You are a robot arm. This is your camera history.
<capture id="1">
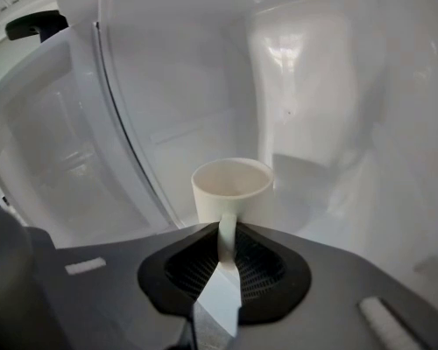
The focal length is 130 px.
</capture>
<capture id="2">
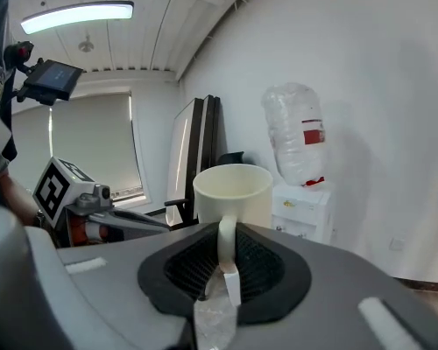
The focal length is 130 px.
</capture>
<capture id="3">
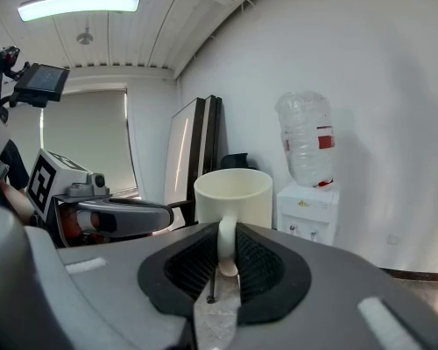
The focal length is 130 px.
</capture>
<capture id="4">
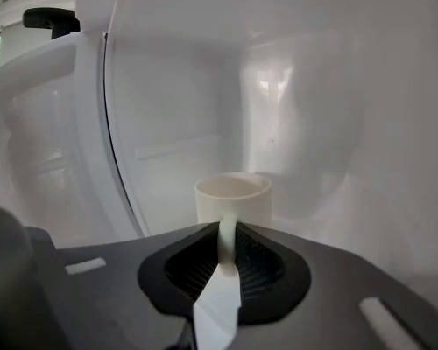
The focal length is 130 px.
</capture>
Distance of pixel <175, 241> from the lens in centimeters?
8.0 centimeters
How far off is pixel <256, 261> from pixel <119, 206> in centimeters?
22.1 centimeters
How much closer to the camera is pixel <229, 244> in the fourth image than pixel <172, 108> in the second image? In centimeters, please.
216.8 centimeters
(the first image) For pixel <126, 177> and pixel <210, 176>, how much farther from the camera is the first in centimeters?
6.3 centimeters
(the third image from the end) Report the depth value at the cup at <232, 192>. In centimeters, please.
14.1 centimeters
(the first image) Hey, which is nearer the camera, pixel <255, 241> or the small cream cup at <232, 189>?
pixel <255, 241>
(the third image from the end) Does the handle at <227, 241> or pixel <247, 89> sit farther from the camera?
pixel <247, 89>
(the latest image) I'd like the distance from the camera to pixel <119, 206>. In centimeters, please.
19.4 centimeters
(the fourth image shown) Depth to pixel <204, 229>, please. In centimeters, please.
10.0 centimeters
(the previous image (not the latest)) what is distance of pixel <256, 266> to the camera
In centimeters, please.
7.8 centimeters
